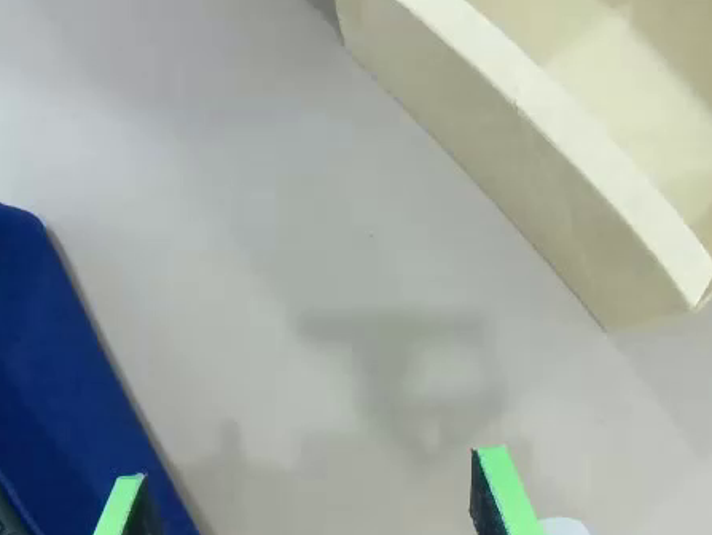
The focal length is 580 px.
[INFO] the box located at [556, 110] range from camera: 0.175 meters
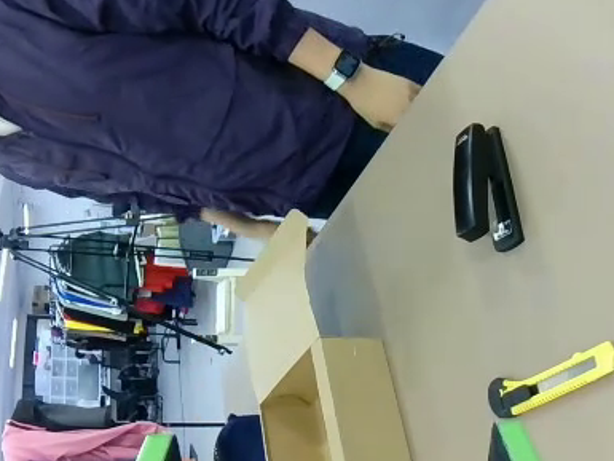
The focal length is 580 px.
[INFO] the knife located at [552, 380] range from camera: 0.430 meters
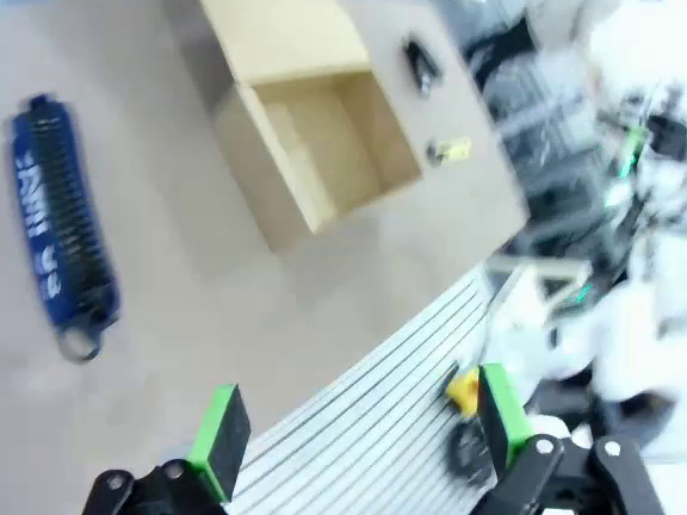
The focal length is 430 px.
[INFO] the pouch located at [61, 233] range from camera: 0.305 meters
